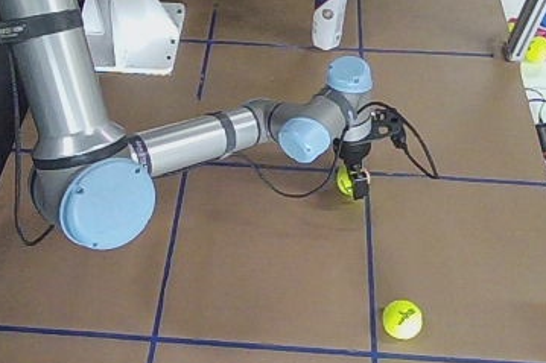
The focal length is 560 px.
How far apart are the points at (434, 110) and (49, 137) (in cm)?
96.4
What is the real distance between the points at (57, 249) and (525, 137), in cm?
106.0
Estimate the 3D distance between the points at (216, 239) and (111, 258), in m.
0.21
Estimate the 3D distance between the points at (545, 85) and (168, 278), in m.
1.15
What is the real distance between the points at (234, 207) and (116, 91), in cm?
44.9
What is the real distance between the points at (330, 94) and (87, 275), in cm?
58.1
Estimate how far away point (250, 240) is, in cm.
113.5
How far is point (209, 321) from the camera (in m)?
1.04
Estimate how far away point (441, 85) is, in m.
1.39
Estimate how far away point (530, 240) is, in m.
1.14
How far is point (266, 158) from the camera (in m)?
1.26
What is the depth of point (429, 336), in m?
1.03
